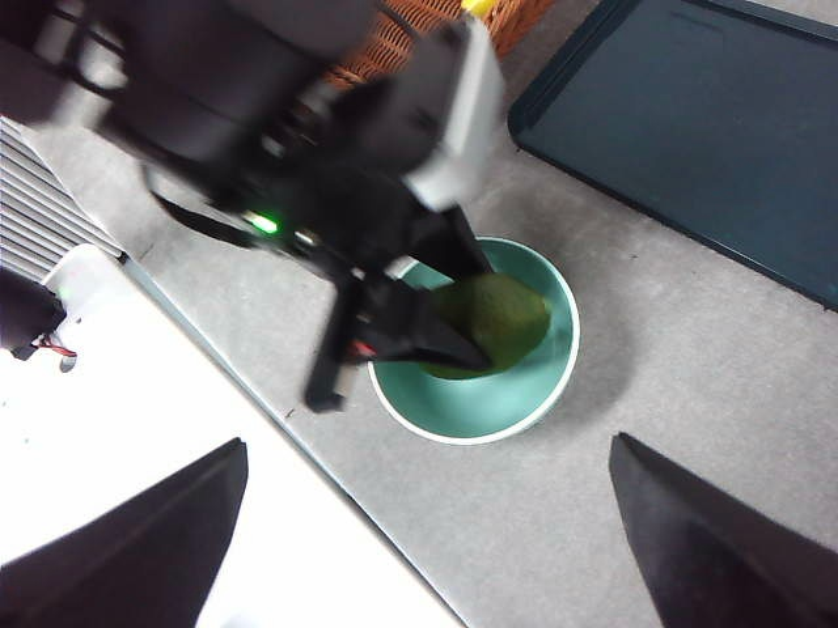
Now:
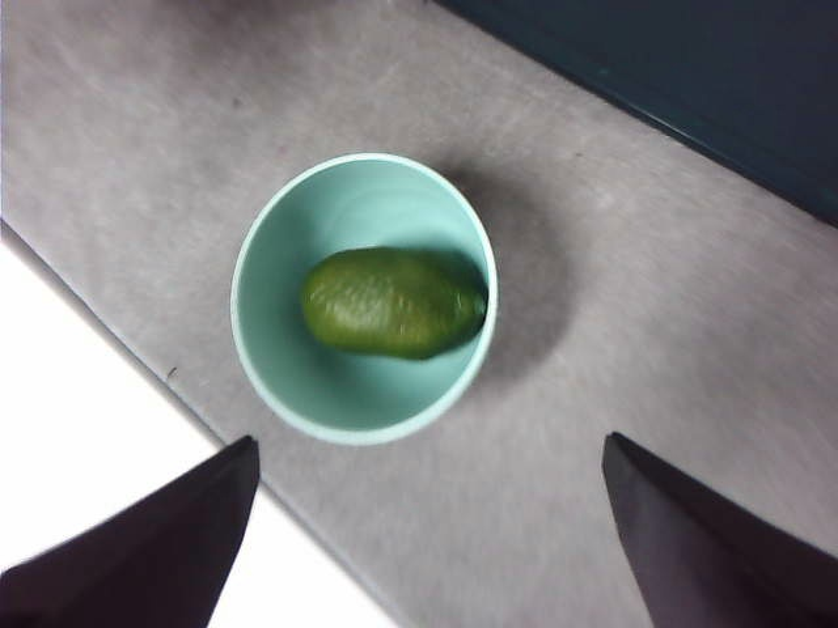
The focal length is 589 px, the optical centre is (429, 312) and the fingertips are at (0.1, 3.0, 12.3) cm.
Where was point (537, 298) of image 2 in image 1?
[601, 361]
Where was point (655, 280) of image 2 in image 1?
[697, 349]
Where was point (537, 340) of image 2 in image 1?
[602, 393]
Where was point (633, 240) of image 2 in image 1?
[679, 318]
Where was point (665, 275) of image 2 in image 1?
[706, 345]
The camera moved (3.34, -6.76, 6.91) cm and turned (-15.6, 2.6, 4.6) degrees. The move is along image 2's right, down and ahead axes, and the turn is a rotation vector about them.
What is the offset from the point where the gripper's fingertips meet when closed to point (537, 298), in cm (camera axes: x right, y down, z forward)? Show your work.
Match in image 1: (601, 361)
Lens distortion: small
Corrected for the turn = (601, 361) rotated by (15.6, -2.6, -4.6) degrees = (572, 187)
Shift in y = 187 − 298 = -111 px
Pixels from centre = 187 − 312 = -125 px
Depth = (focal length × move down − pixels from centre × move ahead) ÷ shift = (589 × (-6.76) − (-125) × 6.91) ÷ (-111) = (-3981.64 − (-863.75)) ÷ (-111) = -3117.89 ÷ (-111) = 28.1 cm
Right of the camera = (x − centre x) × depth ÷ focal length = (537 − 429) × 28.1 ÷ 589 = 5.2 cm
Down from the camera = (y − centre y) × depth ÷ focal length = (298 − 312) × 28.1 ÷ 589 = -0.7 cm
Offset = (right, down, depth) − fingertips = (5.2, -0.7, 28.1) − (0.1, 3.0, 12.3) = (5.1, -3.7, 15.8) cm
Would closing now pinch that exact spot? no
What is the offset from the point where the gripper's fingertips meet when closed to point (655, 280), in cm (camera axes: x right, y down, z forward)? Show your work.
Match in image 1: (697, 349)
Lens distortion: small
Corrected for the turn = (697, 349) rotated by (15.6, -2.6, -4.6) degrees = (667, 167)
Shift in y = 167 − 280 = -113 px
Pixels from centre = 167 − 312 = -145 px
Depth = (focal length × move down − pixels from centre × move ahead) ÷ shift = (589 × (-6.76) − (-145) × 6.91) ÷ (-113) = (-3981.64 − (-1001.95)) ÷ (-113) = -2979.69 ÷ (-113) = 26.4 cm
Right of the camera = (x − centre x) × depth ÷ focal length = (655 − 429) × 26.4 ÷ 589 = 10.1 cm
Down from the camera = (y − centre y) × depth ÷ focal length = (280 − 312) × 26.4 ÷ 589 = -1.4 cm
Offset = (right, down, depth) − fingertips = (10.1, -1.4, 26.4) − (0.1, 3.0, 12.3) = (10.0, -4.4, 14.1) cm
Would closing now pinch that exact spot? no
